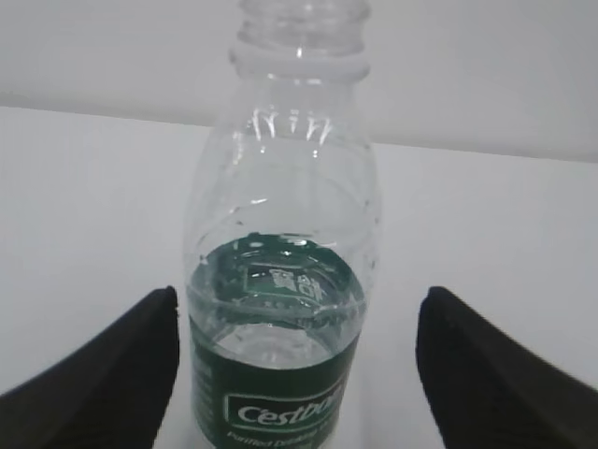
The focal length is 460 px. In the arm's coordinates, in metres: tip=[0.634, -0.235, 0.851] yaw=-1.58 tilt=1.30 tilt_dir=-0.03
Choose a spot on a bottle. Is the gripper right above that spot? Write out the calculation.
Bottle: at (283, 219)
Going straight down, the gripper lands at: (291, 337)
Gap right in the image ≈ 0.006 m
Gap up in the image ≈ 0.160 m
Image right, in the arm's axes = (cos(yaw), sin(yaw)) = (cos(-1.58), sin(-1.58)) = (-0.009, -1.000)
Image up, in the arm's axes = (-sin(yaw), cos(yaw)) = (1.000, -0.009)
Move = gap right × image right + gap up × image up = 0.006 × (-0.009, -1.000) + 0.160 × (1.000, -0.009) = (0.160, -0.007) m
Goal = tip + move = (0.634, -0.235) + (0.160, -0.007) = (0.794, -0.242) m
Length of the move = √(0.160² + (-0.007)²) = 0.160 m
Lined up (within 0.02 m)? 0.160 ≥ 0.02, so no
